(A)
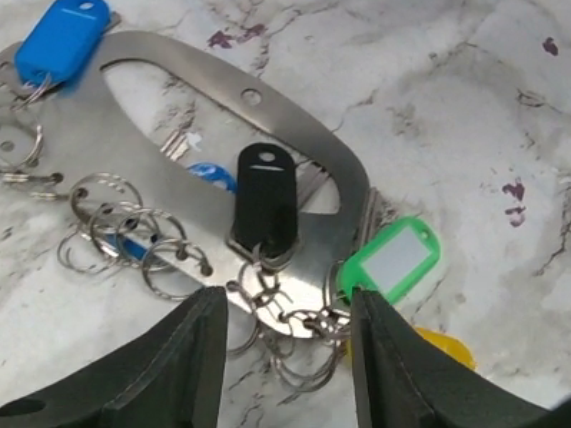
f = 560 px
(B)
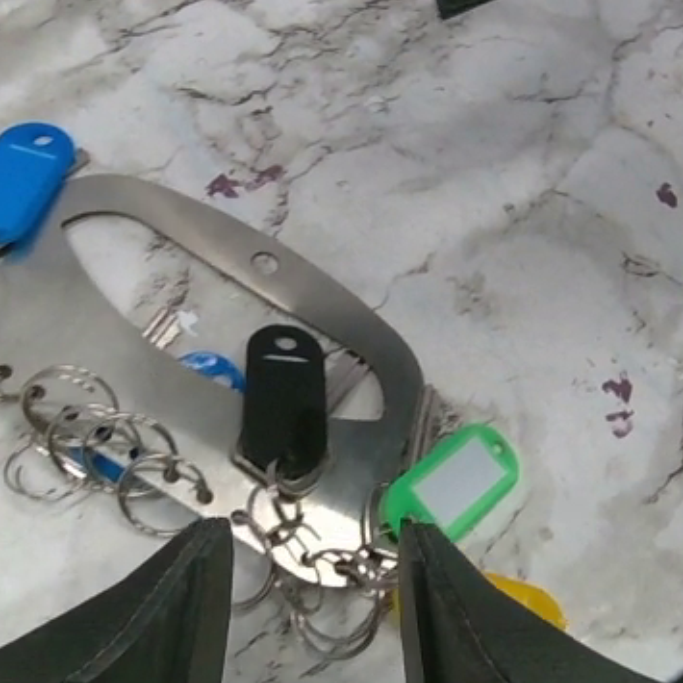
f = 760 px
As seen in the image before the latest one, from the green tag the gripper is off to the left.
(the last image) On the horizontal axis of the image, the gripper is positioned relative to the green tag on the left.
